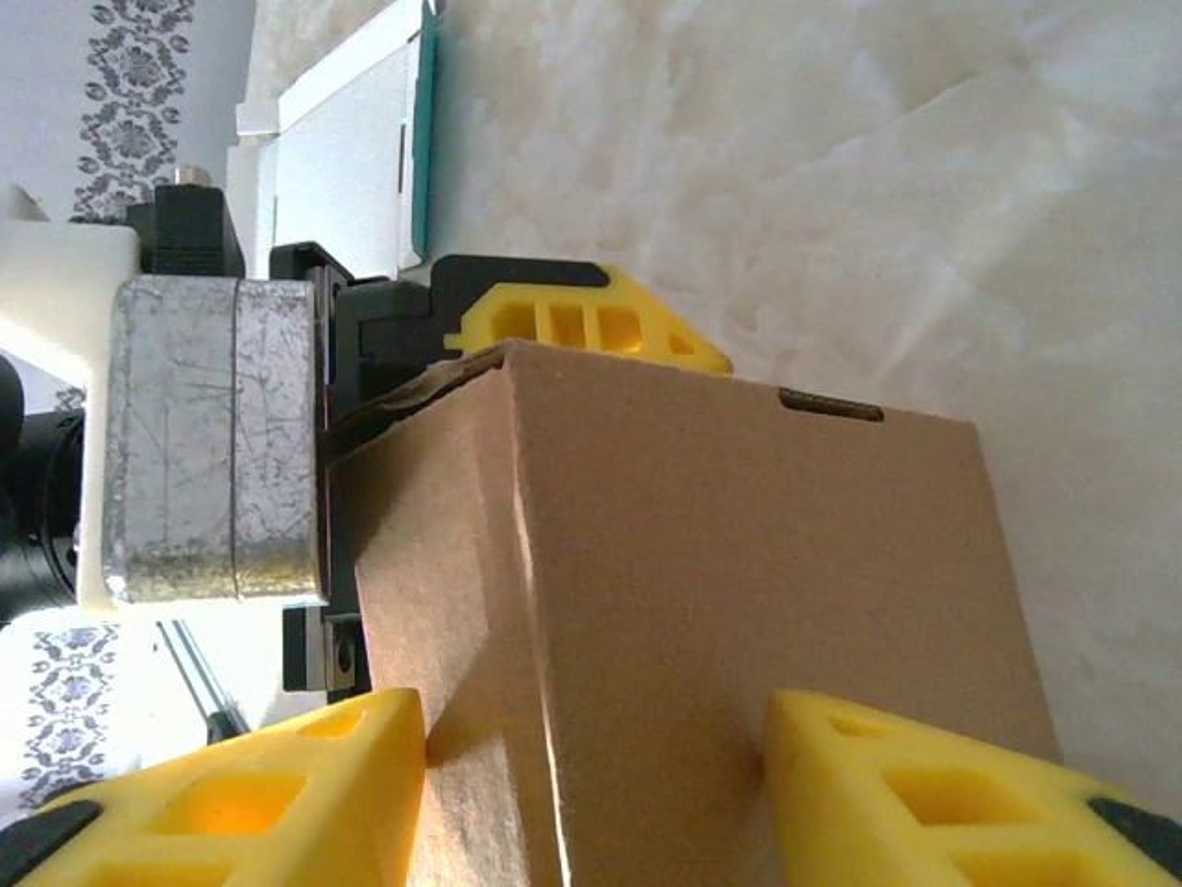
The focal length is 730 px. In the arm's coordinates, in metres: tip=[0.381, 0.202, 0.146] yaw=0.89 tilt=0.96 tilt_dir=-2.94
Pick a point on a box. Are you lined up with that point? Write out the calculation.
Box: at (739, 592)
Spot straight below the gripper: (596, 726)
Offset right in the image ≈ 0.008 m
Offset up in the image ≈ 0.016 m
Image right, in the arm's axes = (cos(yaw), sin(yaw)) = (cos(0.89), sin(0.89)) = (0.629, 0.777)
Image up, in the arm's axes = (-sin(yaw), cos(yaw)) = (-0.777, 0.629)
Move = offset right × image right + offset up × image up = 0.008 × (0.629, 0.777) + 0.016 × (-0.777, 0.629) = (-0.007, 0.016) m
Goal = tip + move = (0.381, 0.202) + (-0.007, 0.016) = (0.374, 0.218) m
Length of the move = √((-0.007)² + 0.016²) = 0.017 m
Lined up (within 0.02 m)? 0.017 < 0.02, so yes
